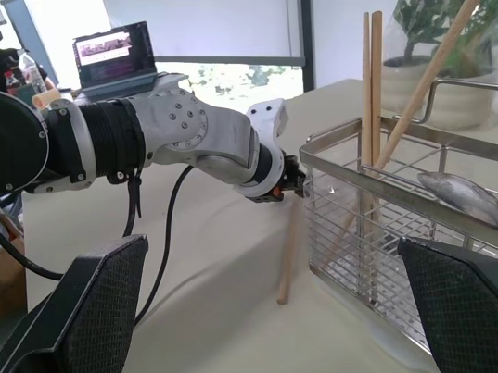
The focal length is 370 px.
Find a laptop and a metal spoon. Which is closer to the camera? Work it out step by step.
Laptop: pixel (114, 51), depth ≈ 134.8 cm
Metal spoon: pixel (462, 194), depth ≈ 18.6 cm
Compare the depths: 18.6 < 134.8
Closer: metal spoon
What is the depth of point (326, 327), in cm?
30.7
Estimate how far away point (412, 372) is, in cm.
26.0
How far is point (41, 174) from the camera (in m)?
0.253
